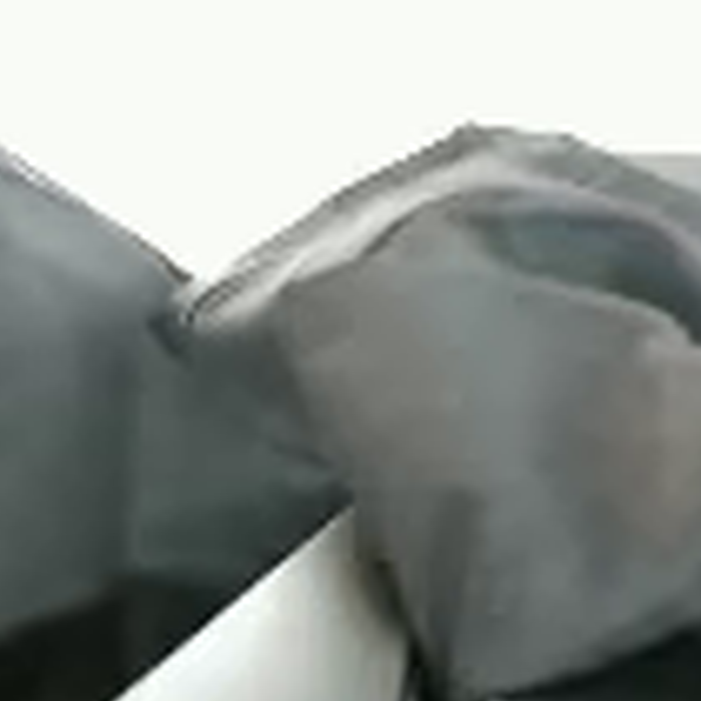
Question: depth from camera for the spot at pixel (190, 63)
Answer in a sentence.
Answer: The range from the camera to the spot at pixel (190, 63) is 304 mm.

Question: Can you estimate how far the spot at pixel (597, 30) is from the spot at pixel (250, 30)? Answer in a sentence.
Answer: As the crow flies, the spot at pixel (250, 30) to the spot at pixel (597, 30) is 91 mm.

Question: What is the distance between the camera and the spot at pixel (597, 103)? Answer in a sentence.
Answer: Looking through the camera, the spot at pixel (597, 103) is about 362 mm away.

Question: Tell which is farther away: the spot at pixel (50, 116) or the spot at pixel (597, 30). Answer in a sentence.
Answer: Comparing how far the spot at pixel (50, 116) and the spot at pixel (597, 30) are from the camera, the farther is the spot at pixel (597, 30).

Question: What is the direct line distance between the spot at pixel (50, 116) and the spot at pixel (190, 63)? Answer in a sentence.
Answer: The spot at pixel (190, 63) lies at a distance from the spot at pixel (50, 116) of about 30 mm.

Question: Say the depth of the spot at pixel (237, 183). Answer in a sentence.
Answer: By my estimate, the spot at pixel (237, 183) is 312 mm from the camera.

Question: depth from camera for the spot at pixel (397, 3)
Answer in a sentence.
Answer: In camera coordinates, the spot at pixel (397, 3) has a depth of 327 mm.

